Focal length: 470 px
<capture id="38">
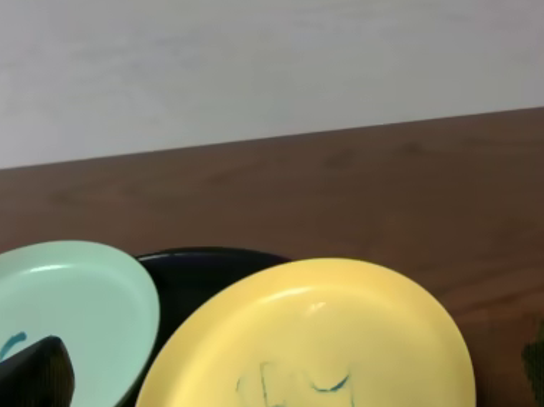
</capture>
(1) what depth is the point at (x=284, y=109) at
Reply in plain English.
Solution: Approximately 59.7 centimeters.
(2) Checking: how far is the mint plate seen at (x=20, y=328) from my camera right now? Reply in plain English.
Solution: 33.9 centimeters.
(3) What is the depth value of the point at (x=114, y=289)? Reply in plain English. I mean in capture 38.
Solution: Looks like 35.6 centimeters.
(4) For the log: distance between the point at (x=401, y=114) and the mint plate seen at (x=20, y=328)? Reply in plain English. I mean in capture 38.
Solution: My estimate is 47.6 centimeters.
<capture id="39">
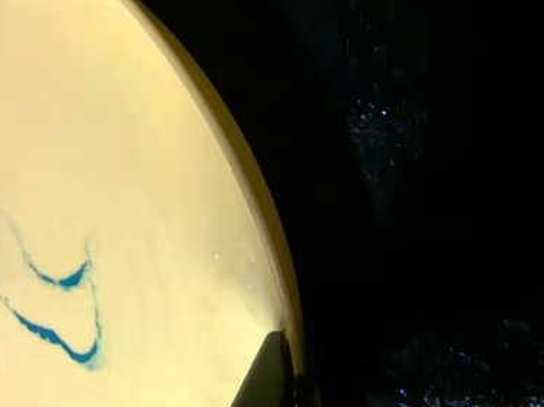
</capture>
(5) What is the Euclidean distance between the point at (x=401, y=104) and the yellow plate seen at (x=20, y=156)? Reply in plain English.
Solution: Around 9.5 centimeters.
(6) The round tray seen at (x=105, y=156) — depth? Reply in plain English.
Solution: Its depth is about 11.0 centimeters.
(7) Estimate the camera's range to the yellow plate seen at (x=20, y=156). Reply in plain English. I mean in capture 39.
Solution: Depth: 12.0 centimeters.
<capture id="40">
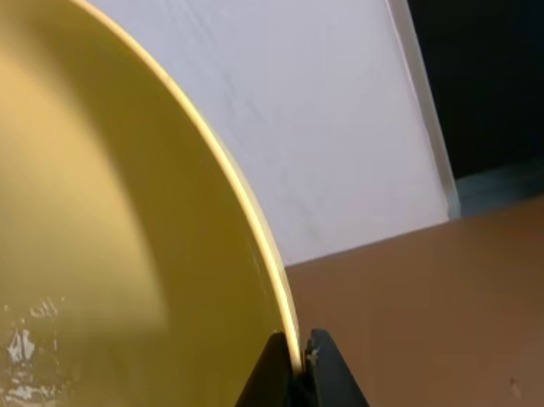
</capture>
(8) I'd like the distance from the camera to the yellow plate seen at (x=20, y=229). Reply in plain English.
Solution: Maybe 13.0 centimeters.
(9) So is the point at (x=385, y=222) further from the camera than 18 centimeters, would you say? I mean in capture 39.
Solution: Nope.
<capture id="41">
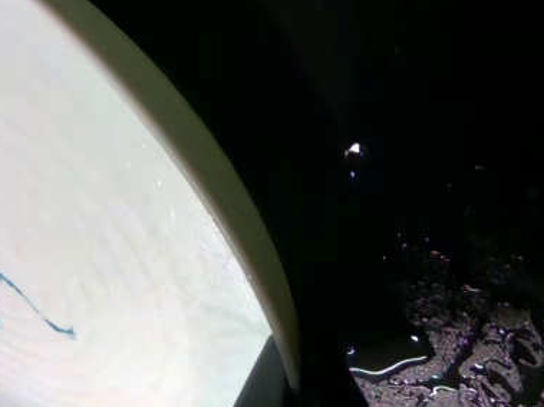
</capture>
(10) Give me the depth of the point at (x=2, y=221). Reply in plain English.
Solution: Close to 11.9 centimeters.
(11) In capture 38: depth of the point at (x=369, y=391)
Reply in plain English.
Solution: Looks like 25.6 centimeters.
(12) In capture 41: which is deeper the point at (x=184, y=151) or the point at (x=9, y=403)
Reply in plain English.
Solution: The point at (x=9, y=403), it's more distant.
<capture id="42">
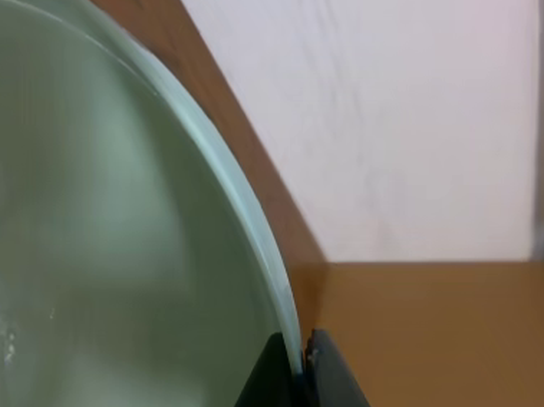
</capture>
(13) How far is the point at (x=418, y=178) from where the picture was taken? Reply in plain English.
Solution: 66.5 centimeters from the camera.
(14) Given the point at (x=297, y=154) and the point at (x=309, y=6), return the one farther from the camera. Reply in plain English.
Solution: The point at (x=297, y=154) is farther.
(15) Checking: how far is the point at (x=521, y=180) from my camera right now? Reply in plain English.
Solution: Its depth is about 63.0 centimeters.
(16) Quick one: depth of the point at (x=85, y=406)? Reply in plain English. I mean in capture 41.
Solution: 16.2 centimeters, roughly.
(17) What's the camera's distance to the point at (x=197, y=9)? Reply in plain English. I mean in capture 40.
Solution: About 51.5 centimeters.
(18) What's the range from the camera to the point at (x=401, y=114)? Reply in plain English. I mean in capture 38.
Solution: Looks like 59.3 centimeters.
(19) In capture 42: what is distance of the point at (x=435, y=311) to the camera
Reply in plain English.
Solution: The camera is 74.6 centimeters from the point at (x=435, y=311).
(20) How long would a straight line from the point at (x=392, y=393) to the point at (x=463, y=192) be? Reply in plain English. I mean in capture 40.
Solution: Roughly 38.1 centimeters.
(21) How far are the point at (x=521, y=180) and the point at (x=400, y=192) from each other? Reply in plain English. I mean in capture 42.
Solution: ~16.7 centimeters
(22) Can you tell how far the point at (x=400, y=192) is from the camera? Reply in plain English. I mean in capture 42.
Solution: It's 69.7 centimeters away.
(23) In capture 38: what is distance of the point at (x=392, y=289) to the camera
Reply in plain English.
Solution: Somewhere near 30.0 centimeters.
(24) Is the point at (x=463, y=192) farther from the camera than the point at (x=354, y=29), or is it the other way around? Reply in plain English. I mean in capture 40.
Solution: The farther one is the point at (x=463, y=192).
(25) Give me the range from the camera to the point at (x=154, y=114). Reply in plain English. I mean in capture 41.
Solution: Roughly 8.3 centimeters from the viewpoint.
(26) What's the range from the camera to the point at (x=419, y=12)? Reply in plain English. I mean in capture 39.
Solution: About 7.6 centimeters from the camera.
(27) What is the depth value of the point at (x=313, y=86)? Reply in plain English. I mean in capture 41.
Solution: Looks like 7.5 centimeters.
